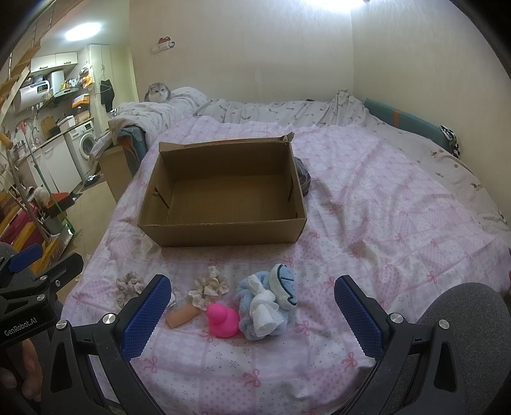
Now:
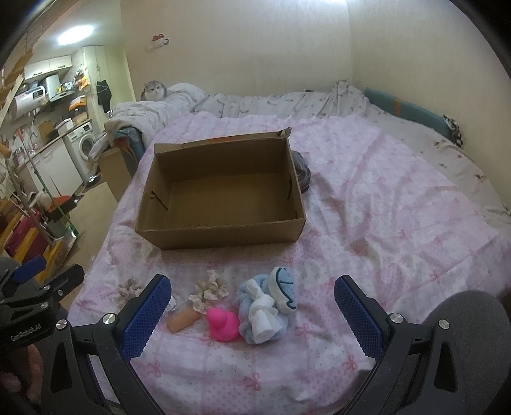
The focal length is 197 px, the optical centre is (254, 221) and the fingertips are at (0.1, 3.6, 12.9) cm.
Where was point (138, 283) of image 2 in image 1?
[137, 277]
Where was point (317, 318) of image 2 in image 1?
[317, 316]
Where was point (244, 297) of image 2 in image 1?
[245, 293]
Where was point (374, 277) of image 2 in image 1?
[372, 277]
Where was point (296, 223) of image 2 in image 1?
[297, 223]
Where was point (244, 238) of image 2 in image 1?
[245, 237]
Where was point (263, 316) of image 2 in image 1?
[265, 310]
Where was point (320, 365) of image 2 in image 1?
[320, 362]
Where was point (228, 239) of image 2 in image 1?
[230, 237]
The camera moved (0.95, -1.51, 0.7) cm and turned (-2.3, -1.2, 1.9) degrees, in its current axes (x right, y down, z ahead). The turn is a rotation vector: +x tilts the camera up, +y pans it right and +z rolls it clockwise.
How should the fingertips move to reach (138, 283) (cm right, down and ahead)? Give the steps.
In image 1: (137, 277)
Lens distortion: too large to triangulate
Depth ≈ 28.9 cm
Right of the camera ≈ -20.3 cm
Down from the camera ≈ 10.9 cm
Offset = (right, down, depth) − fingertips = (-20.3, 10.9, 28.9) − (0.1, 3.6, 12.9) = (-20.4, 7.3, 16.0) cm
Between the fingers? no
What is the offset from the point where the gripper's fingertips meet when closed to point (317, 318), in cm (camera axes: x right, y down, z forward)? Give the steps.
In image 1: (317, 316)
Lens distortion: too large to triangulate
Depth ≈ 23.7 cm
Right of the camera ≈ 8.7 cm
Down from the camera ≈ 13.4 cm
Offset = (right, down, depth) − fingertips = (8.7, 13.4, 23.7) − (0.1, 3.6, 12.9) = (8.6, 9.8, 10.8) cm
Between the fingers? no
